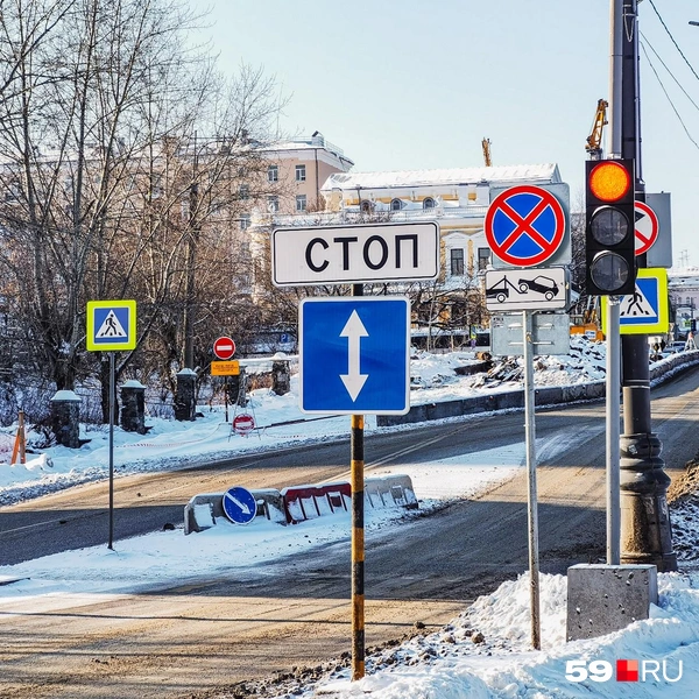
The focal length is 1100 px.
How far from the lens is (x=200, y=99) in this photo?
114ft

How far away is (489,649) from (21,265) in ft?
100

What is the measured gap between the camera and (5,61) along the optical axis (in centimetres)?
2345

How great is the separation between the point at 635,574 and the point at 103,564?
7.63m

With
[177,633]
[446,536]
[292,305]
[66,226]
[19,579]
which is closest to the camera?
[177,633]

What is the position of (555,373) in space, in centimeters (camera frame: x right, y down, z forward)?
(801, 93, 4288)

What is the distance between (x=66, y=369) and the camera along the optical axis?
29312 millimetres

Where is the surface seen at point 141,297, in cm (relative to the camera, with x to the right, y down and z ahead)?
(-687, -171, 3638)

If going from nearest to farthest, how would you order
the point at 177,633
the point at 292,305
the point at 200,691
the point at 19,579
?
the point at 200,691
the point at 177,633
the point at 19,579
the point at 292,305

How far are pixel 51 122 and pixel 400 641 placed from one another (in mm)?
22724

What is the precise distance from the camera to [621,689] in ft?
20.4

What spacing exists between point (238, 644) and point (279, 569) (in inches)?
156

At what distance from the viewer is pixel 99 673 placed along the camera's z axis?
7.89 metres

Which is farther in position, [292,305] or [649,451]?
[292,305]

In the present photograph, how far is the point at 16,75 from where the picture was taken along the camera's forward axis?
23.7 m

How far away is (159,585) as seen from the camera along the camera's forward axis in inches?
468

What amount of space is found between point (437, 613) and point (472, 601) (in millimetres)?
679

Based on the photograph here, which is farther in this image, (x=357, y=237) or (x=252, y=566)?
(x=252, y=566)

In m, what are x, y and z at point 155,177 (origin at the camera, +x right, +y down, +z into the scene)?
(-6.25, -5.54, 35.50)

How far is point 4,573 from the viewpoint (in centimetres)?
1264

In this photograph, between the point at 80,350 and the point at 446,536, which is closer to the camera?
the point at 446,536

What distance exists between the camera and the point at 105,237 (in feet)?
105

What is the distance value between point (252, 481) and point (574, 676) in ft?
48.8
